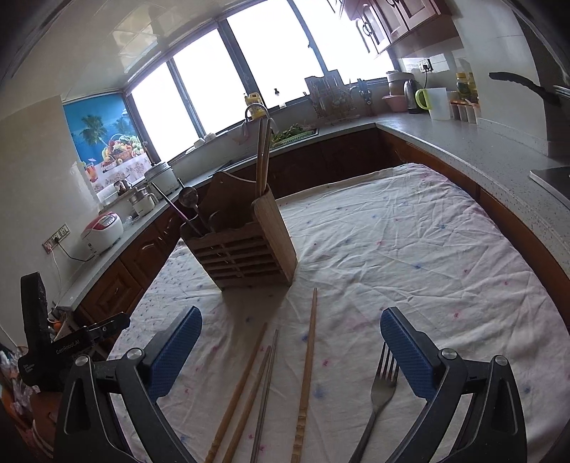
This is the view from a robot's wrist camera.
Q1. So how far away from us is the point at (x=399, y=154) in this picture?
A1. 82.4 cm.

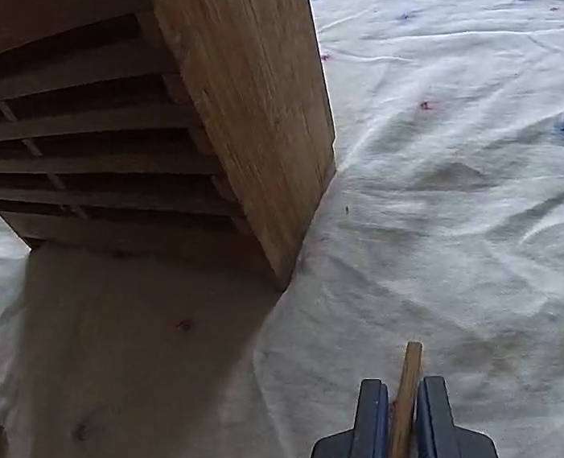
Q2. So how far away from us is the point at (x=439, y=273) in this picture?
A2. 14.1 cm.

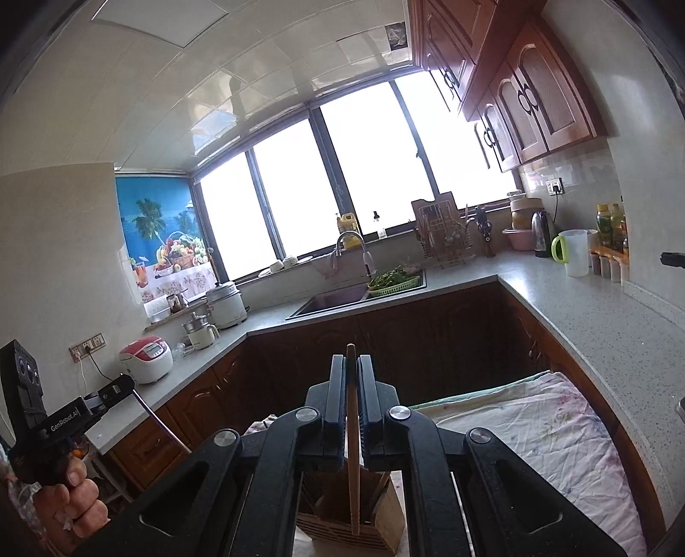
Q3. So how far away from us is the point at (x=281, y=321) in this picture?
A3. 148.7 cm.

